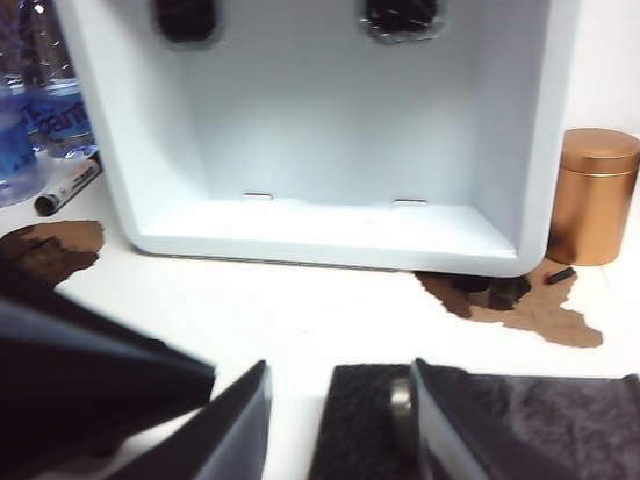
Input: Let me know the depth of pixel [28, 5].
Output: Around 17.8 inches.
Input: How far back from the lens is pixel [55, 77]?
Output: Somewhere near 18.4 inches.
Input: Along the viewing direction, how far away is pixel [4, 434]?
Output: The camera is 4.1 inches from pixel [4, 434].
Input: Depth to pixel [387, 375], please.
Output: Close to 7.8 inches.
Input: How far does pixel [101, 322] lie from the point of view of this shot?
Output: I'd estimate 4.4 inches.
Input: Estimate the distance from the camera to pixel [443, 138].
Output: Around 11.2 inches.
Input: What's the distance to pixel [115, 145] from the camera position?
Output: I'd say 11.7 inches.
